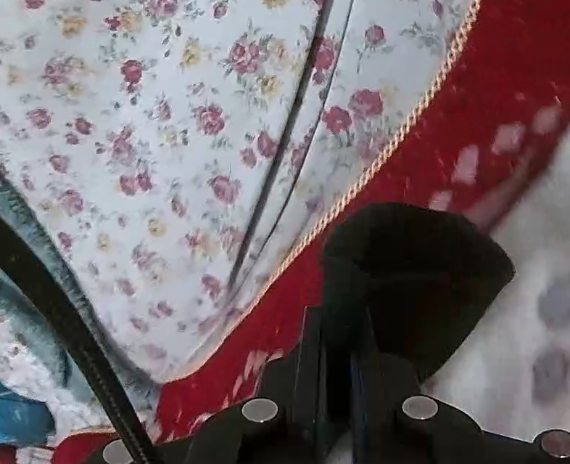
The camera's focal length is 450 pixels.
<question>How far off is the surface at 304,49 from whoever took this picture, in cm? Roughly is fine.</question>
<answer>28 centimetres.</answer>
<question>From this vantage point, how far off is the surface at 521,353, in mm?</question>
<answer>Looks like 150 millimetres.</answer>
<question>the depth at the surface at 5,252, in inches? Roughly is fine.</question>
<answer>Looks like 2 inches.</answer>
